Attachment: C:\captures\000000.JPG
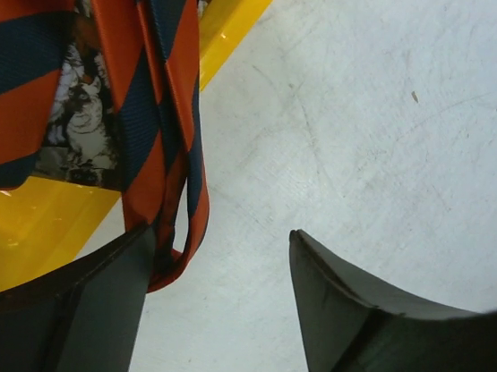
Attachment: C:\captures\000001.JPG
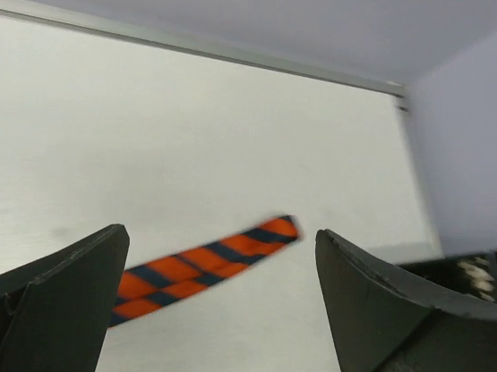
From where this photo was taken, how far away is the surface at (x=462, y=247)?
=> The camera is 67.1 centimeters from the surface at (x=462, y=247).
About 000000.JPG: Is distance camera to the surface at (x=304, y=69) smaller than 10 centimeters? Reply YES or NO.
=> NO
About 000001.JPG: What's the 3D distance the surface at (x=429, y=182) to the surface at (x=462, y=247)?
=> Looks like 14.2 centimeters.
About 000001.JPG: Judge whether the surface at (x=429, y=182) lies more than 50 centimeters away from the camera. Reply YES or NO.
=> YES
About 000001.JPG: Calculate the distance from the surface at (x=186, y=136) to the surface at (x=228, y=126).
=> Roughly 6.8 centimeters in a straight line.
